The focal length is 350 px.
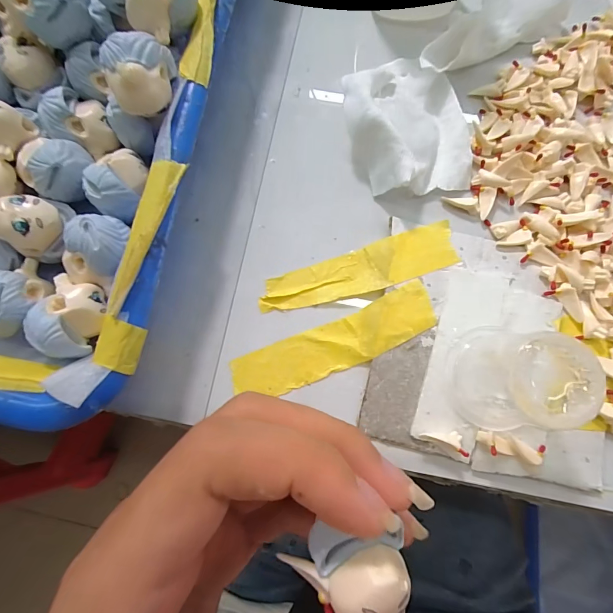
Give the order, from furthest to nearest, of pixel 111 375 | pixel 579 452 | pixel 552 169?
pixel 552 169, pixel 579 452, pixel 111 375

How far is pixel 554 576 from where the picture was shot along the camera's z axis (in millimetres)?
749

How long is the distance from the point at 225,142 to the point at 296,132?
0.108 ft

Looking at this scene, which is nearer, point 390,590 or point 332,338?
point 390,590

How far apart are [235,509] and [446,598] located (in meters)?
0.223

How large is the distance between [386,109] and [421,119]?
0.020m

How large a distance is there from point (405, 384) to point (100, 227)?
0.126 meters

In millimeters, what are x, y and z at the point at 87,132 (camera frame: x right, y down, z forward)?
(-86, -69, 137)

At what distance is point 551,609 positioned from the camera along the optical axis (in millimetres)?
736

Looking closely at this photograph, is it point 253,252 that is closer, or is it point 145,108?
point 145,108

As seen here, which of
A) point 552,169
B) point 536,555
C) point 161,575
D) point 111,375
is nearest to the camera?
point 161,575

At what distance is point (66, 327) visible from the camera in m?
0.116

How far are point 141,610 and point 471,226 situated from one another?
0.163 metres

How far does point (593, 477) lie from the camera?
0.422 feet

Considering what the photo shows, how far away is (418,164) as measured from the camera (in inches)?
5.66

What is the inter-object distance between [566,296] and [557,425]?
0.067m

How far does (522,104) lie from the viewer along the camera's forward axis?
6.09 inches

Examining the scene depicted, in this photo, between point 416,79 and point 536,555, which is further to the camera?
point 536,555

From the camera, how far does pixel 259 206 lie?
154 mm

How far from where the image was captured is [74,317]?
117mm

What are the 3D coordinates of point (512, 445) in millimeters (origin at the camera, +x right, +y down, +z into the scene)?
(75, 51, 127)

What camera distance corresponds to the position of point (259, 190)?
0.155m

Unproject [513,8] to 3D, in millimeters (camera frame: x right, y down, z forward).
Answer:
(96, -138, 161)
